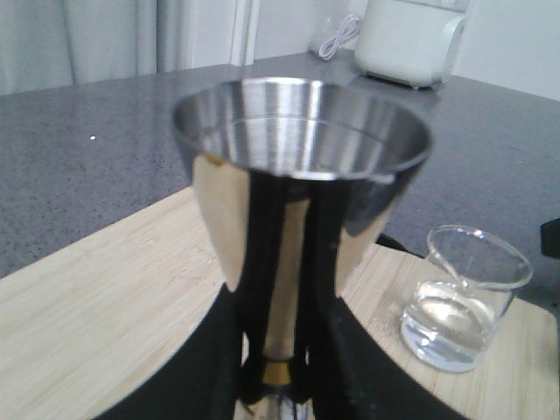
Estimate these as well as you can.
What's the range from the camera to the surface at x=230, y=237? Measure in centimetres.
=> approximately 7.1 cm
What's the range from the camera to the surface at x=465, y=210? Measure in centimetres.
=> approximately 45.0 cm
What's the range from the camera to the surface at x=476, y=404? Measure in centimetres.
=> approximately 21.1 cm
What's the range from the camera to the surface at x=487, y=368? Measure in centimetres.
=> approximately 23.3 cm
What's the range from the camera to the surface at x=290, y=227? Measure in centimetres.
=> approximately 6.4 cm
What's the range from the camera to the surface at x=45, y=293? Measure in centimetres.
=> approximately 23.0 cm
